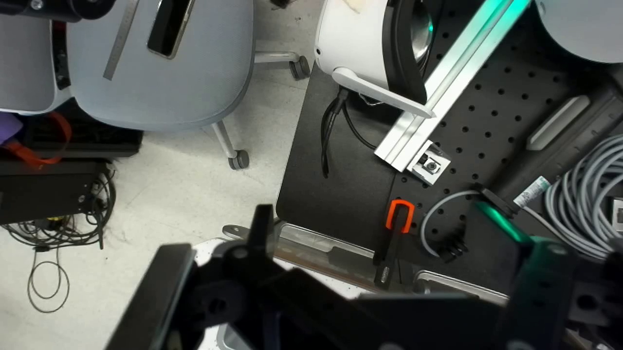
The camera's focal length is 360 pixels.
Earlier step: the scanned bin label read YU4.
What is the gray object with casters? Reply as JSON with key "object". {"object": "chair"}
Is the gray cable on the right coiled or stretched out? Mostly coiled
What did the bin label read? The bin label read YU4.
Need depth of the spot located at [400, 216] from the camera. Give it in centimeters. 42.0 centimetres
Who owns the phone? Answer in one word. Unknown
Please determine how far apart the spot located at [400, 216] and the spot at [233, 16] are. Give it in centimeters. 56.9 centimetres
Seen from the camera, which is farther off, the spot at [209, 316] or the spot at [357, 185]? the spot at [357, 185]
